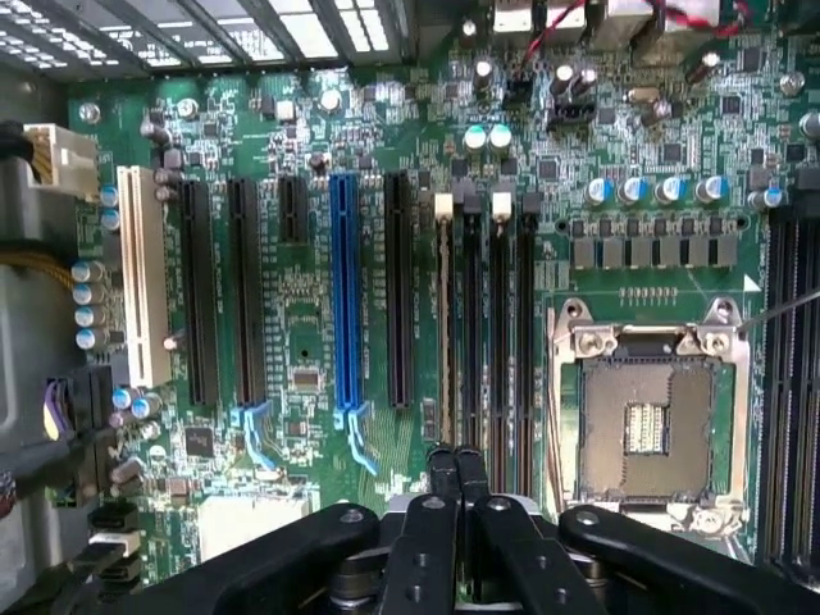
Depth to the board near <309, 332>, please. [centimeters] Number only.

21

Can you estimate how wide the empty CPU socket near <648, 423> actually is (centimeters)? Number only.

5

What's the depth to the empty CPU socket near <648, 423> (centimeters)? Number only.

20

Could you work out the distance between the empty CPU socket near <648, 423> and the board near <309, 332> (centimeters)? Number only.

14

